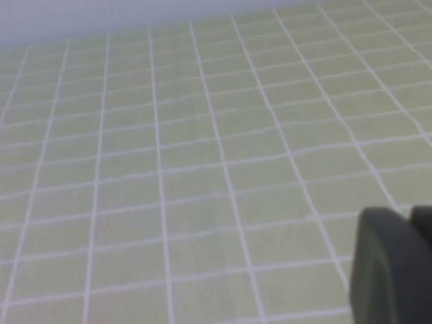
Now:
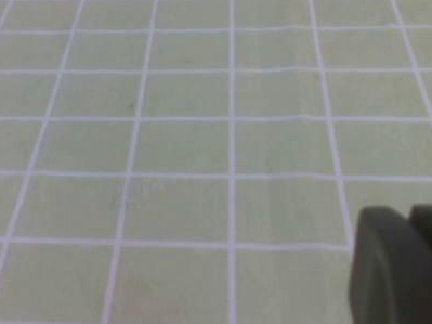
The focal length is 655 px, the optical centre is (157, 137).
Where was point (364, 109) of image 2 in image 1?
[293, 306]
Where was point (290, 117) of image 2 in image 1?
[227, 323]
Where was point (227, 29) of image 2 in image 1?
[161, 239]
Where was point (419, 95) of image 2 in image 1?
[341, 285]
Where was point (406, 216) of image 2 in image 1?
on the gripper
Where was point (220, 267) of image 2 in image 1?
out of view
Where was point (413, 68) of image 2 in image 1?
[332, 258]
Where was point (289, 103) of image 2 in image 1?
[225, 308]
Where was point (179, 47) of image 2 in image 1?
[117, 263]
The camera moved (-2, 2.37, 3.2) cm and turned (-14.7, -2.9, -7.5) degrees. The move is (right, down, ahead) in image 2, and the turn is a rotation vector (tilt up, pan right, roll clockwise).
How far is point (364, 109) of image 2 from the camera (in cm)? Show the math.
In image 1: (293, 306)
Lens distortion: small
With the camera's turn undone = (293, 306) rotated by (14.7, 2.9, 7.5) degrees = (311, 154)
Shift in x = 311 − 364 = -53 px
Pixels from centre = 311 − 157 = 154 px
Depth = (focal length × move right − pixels from centre × move ahead) ÷ shift = (655 × (-2) − 154 × 3.2) ÷ (-53) = (-1310 − 492.8) ÷ (-53) = -1802.8 ÷ (-53) = 34.0 cm
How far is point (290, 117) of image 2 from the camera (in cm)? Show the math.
In image 1: (227, 323)
Lens distortion: small
With the camera's turn undone = (227, 323) rotated by (14.7, 2.9, 7.5) degrees = (244, 160)
Shift in x = 244 − 290 = -46 px
Pixels from centre = 244 − 157 = 87 px
Depth = (focal length × move right − pixels from centre × move ahead) ÷ shift = (655 × (-2) − 87 × 3.2) ÷ (-46) = (-1310 − 278.4) ÷ (-46) = -1588.4 ÷ (-46) = 34.5 cm
